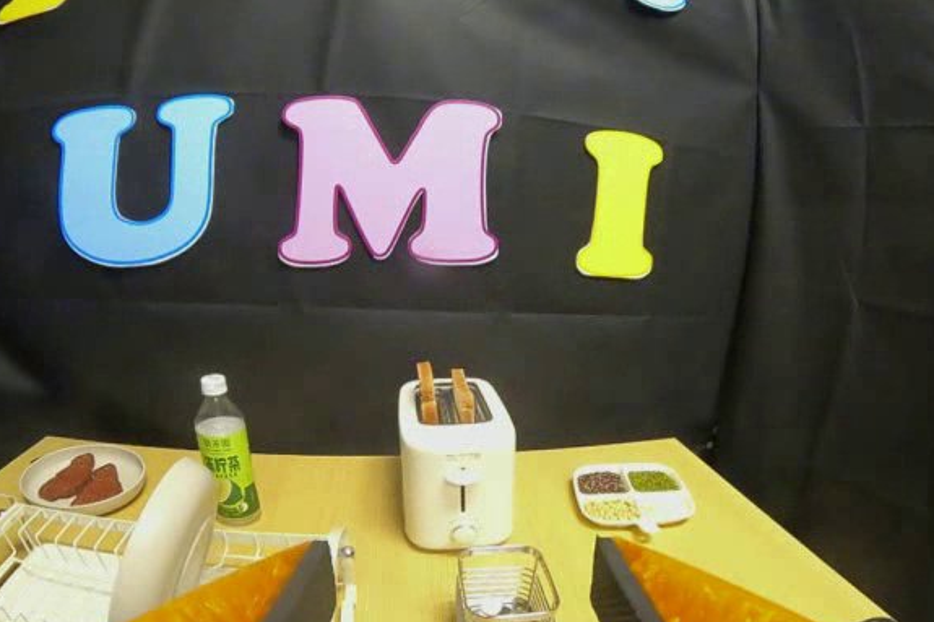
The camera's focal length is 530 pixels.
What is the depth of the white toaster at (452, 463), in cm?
53.9
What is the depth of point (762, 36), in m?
0.896
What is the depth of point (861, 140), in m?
0.764
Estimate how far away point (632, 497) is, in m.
0.649
